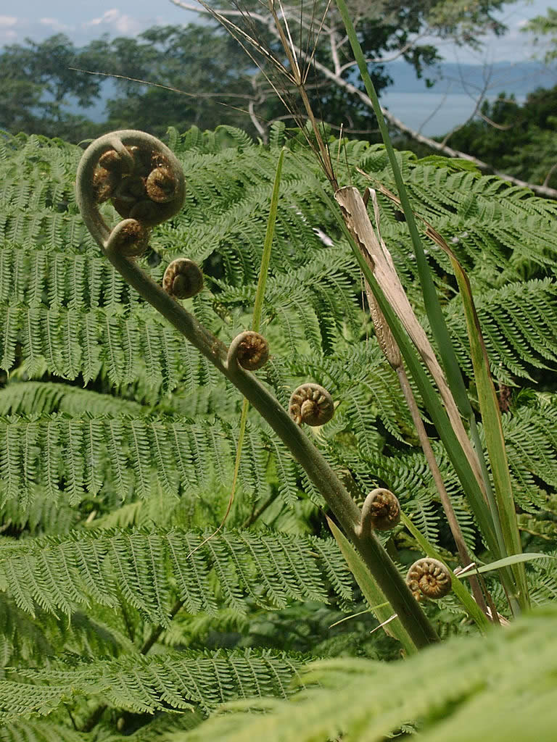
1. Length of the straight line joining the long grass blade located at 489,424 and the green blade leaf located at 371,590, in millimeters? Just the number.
167
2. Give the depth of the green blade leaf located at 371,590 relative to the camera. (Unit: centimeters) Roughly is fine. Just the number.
88
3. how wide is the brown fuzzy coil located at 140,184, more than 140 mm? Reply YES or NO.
NO
